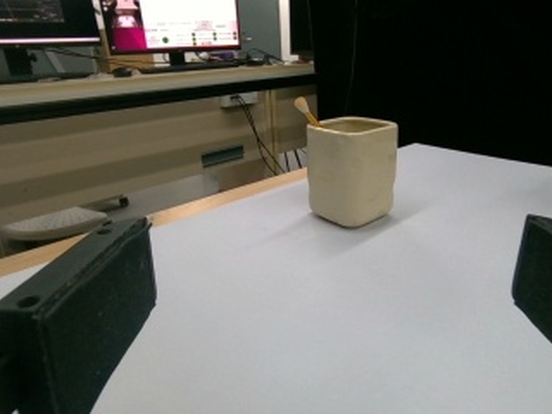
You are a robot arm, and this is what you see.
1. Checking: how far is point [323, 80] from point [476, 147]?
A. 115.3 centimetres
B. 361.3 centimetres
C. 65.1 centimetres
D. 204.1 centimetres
C
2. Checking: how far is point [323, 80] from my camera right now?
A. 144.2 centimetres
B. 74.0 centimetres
A
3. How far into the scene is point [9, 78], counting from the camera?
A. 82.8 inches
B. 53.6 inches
B
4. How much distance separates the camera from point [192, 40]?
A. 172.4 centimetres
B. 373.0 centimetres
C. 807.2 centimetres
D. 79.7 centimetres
A
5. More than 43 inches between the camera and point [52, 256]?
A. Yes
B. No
B
